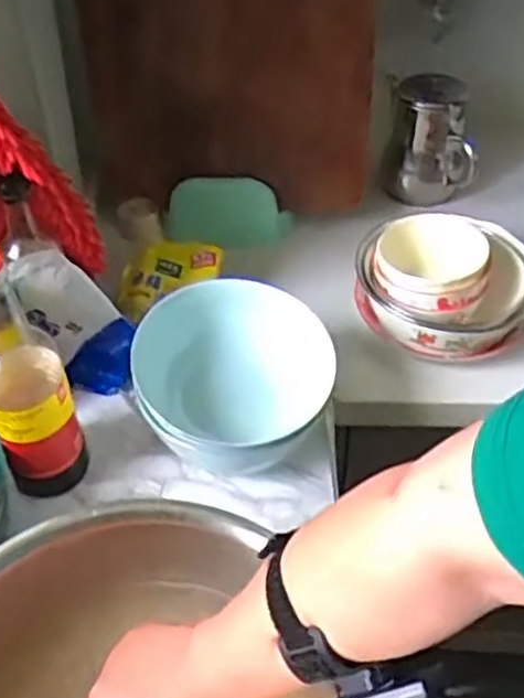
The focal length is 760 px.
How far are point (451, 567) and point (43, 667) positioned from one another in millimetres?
361

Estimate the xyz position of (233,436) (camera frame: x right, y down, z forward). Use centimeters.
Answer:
(-2.9, 8.6, 76.5)

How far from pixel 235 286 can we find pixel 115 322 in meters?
0.14

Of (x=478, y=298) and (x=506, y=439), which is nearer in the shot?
(x=506, y=439)

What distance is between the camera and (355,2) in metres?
0.94

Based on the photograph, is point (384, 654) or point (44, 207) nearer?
point (384, 654)

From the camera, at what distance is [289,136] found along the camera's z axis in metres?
1.03

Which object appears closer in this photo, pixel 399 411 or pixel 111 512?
pixel 111 512

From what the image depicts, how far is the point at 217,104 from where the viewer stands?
0.98 m

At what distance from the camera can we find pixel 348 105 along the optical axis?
1.03 meters

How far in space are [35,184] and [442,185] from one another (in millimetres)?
602

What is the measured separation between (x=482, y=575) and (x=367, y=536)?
54 mm

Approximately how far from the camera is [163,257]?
35.40 inches

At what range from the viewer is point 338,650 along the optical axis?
42.2 centimetres

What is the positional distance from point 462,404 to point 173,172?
1.565 feet

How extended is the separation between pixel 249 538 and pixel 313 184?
608mm

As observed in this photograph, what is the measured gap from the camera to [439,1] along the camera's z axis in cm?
96.4

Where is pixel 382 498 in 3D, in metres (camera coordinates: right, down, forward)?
(0.059, 0.073, 0.379)

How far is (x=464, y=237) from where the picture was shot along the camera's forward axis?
0.90 m

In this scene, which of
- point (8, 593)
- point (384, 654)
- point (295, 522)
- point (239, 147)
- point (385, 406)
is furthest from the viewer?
point (239, 147)

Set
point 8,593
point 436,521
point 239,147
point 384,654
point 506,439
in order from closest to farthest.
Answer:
point 506,439
point 436,521
point 384,654
point 8,593
point 239,147

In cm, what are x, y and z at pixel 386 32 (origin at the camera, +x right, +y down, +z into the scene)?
(18.5, -46.9, 109.2)

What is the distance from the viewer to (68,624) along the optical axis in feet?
1.95
